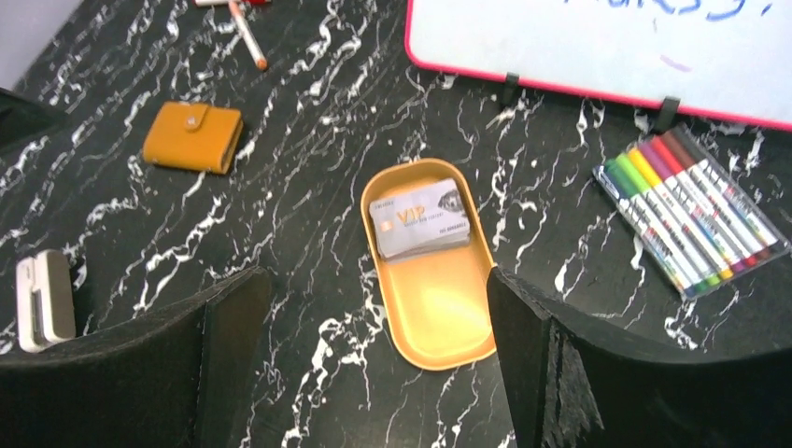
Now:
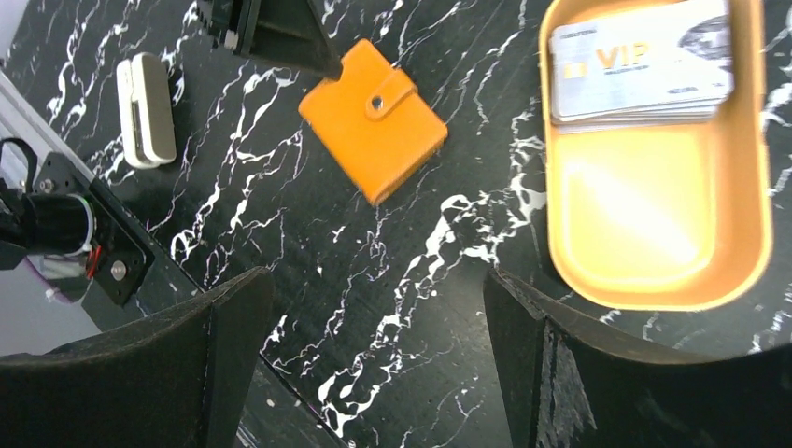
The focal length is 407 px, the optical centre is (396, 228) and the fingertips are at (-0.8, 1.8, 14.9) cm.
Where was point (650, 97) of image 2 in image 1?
[431, 235]
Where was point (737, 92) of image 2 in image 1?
[473, 227]
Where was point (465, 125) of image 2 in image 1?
[327, 269]
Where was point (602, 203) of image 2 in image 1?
[424, 305]
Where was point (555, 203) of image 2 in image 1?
[393, 312]
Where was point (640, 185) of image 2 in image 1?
[442, 289]
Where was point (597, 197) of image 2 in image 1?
[419, 302]
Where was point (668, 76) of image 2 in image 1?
[437, 223]
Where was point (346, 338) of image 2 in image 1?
out of view
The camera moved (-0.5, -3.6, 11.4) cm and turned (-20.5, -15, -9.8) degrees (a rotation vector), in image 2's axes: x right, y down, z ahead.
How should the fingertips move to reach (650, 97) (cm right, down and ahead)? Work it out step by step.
Same point in image 1: (431, 235)
Lens distortion: small
Corrected for the turn = (431, 235) rotated by (20.5, 15, 9.8) degrees = (561, 96)
Parallax in x = 561 - 650 = -89 px
Pixels from centre = 561 - 396 = 165 px
Depth = (focal length × move right - pixels from centre × move ahead) / parallax = (407 × (-0.5) - 165 × 11.4) / (-89) = (-203.5 - 1881) / (-89) = -2084.5 / (-89) = 23.4 cm
Right of the camera ≈ 14.8 cm
Down from the camera ≈ -7.6 cm
Offset = (right, down, depth) - fingertips = (14.8, -7.6, 23.4) - (-0.8, 1.8, 14.9) = (15.6, -9.4, 8.5) cm
Would the fingertips close on that exact spot? no
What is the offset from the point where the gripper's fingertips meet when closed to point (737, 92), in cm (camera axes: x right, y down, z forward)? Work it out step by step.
Same point in image 1: (473, 227)
Lens distortion: small
Corrected for the turn = (473, 227) rotated by (20.5, 15, 9.8) degrees = (615, 93)
Parallax in x = 615 - 737 = -122 px
Pixels from centre = 615 - 396 = 219 px
Depth = (focal length × move right - pixels from centre × move ahead) / parallax = (407 × (-0.5) - 219 × 11.4) / (-122) = (-203.5 - 2496.6) / (-122) = -2700.1 / (-122) = 22.1 cm
Right of the camera ≈ 18.8 cm
Down from the camera ≈ -7.5 cm
Offset = (right, down, depth) - fingertips = (18.8, -7.5, 22.1) - (-0.8, 1.8, 14.9) = (19.6, -9.3, 7.2) cm
Would the fingertips close on that exact spot? no
